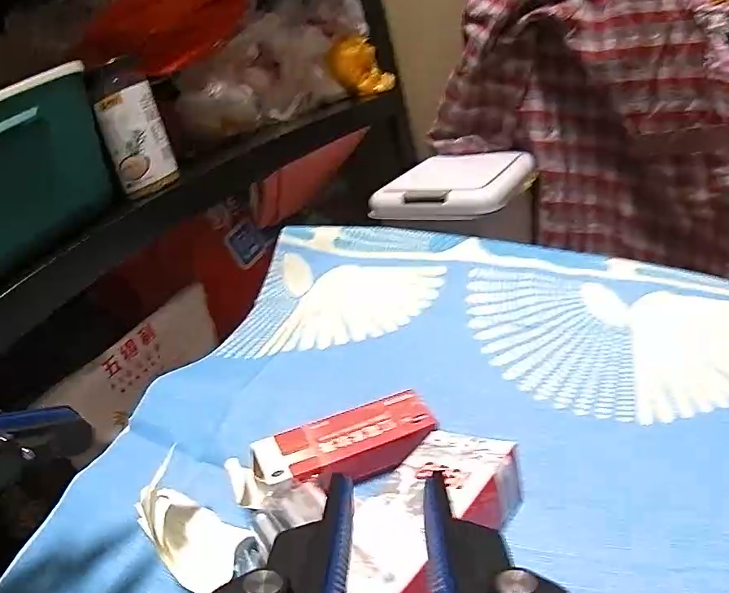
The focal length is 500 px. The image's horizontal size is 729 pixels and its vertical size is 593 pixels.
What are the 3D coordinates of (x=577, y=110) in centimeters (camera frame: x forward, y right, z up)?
(66.8, 31.1, 28.9)

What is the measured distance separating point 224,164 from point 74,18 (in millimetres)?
278

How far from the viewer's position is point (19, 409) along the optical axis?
411 millimetres

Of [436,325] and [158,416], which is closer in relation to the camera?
[158,416]

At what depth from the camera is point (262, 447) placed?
265mm

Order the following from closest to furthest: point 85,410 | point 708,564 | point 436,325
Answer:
1. point 708,564
2. point 436,325
3. point 85,410

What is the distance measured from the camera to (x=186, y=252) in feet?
1.949

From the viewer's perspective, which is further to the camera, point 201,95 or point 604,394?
point 201,95

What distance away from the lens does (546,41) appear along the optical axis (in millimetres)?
625

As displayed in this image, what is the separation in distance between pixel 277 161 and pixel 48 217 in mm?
288

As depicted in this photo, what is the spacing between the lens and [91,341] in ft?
1.591

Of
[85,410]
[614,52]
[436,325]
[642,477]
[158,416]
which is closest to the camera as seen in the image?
[642,477]

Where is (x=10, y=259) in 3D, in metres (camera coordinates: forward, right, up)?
(0.368, -0.317, 0.045)

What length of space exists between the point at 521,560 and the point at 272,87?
699 millimetres

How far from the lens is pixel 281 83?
729 mm

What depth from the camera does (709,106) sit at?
1.597 ft

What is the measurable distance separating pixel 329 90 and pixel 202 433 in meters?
0.650

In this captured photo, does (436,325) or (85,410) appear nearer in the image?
(436,325)

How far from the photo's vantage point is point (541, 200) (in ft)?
2.426

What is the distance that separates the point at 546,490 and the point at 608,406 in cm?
8.1

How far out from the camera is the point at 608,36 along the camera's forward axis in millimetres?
553

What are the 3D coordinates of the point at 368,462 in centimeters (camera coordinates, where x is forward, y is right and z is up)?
(26.7, 0.2, -9.2)

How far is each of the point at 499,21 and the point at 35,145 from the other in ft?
1.961
